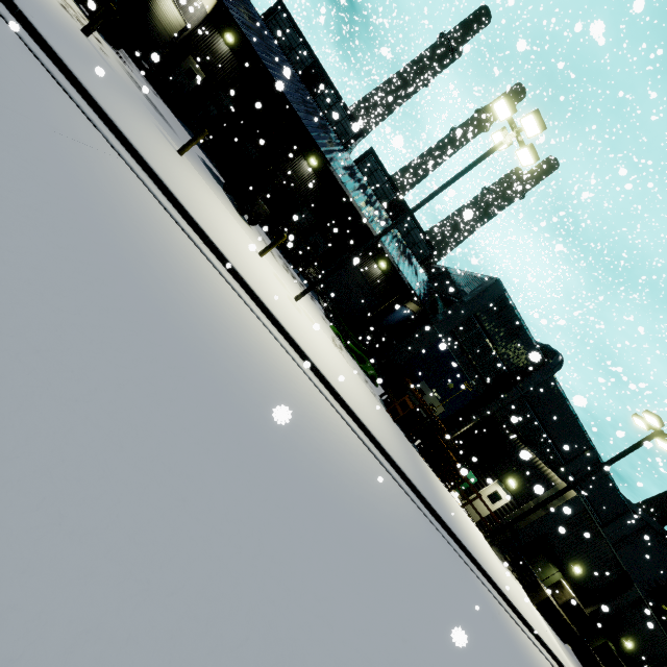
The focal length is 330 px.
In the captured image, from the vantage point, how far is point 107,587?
5.92ft

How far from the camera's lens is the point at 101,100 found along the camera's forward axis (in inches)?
265

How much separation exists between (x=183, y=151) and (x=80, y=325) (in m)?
10.3

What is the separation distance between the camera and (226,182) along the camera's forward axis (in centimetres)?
1622

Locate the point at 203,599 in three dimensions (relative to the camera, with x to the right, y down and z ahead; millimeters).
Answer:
(-870, 1786, 2236)

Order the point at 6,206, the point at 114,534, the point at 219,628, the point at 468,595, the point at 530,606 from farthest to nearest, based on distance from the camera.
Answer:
the point at 530,606, the point at 468,595, the point at 6,206, the point at 219,628, the point at 114,534

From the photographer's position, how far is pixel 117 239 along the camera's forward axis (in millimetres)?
4316

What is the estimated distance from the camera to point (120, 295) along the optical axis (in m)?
3.60

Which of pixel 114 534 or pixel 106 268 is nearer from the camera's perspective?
pixel 114 534

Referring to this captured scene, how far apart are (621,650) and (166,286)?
32.5 metres

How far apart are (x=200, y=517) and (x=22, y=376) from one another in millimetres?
1595

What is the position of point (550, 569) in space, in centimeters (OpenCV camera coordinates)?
(1170, 1271, 1795)

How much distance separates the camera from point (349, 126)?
27.5m

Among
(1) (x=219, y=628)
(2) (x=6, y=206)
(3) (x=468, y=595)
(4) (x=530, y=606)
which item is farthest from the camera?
(4) (x=530, y=606)

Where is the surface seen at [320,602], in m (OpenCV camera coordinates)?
(-0.13, 2.60, 3.22)

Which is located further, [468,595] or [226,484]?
[468,595]

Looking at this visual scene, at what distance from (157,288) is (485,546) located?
17.4 m

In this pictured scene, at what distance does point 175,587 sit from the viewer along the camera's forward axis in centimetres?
213

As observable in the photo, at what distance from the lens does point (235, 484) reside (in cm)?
326

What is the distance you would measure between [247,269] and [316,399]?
3.87 m

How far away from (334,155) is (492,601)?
2308cm

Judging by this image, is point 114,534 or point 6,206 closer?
point 114,534

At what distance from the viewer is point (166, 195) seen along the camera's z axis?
7.12m
